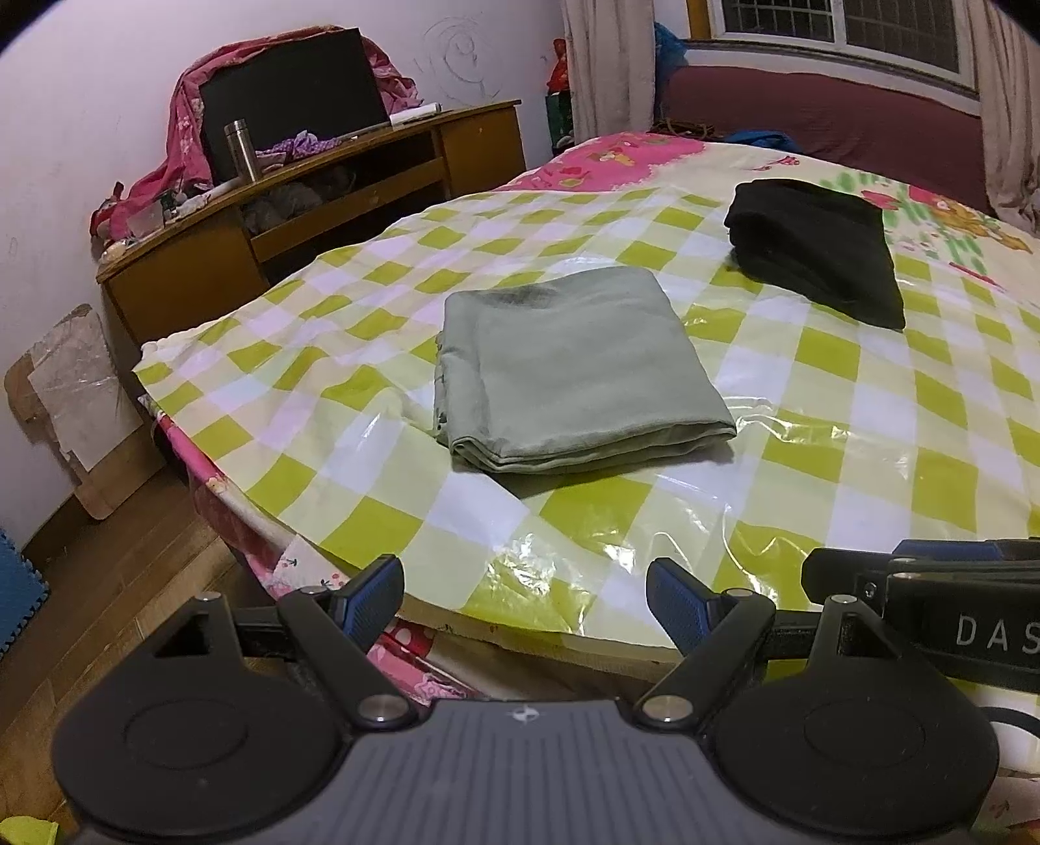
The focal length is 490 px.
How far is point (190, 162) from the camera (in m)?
0.955
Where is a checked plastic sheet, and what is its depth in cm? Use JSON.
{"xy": [845, 416], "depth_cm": 30.3}
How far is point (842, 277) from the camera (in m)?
0.399
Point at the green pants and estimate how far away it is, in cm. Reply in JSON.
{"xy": [572, 370], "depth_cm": 36.0}
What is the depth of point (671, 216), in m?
0.574
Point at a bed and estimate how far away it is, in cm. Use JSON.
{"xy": [611, 156], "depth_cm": 100.3}
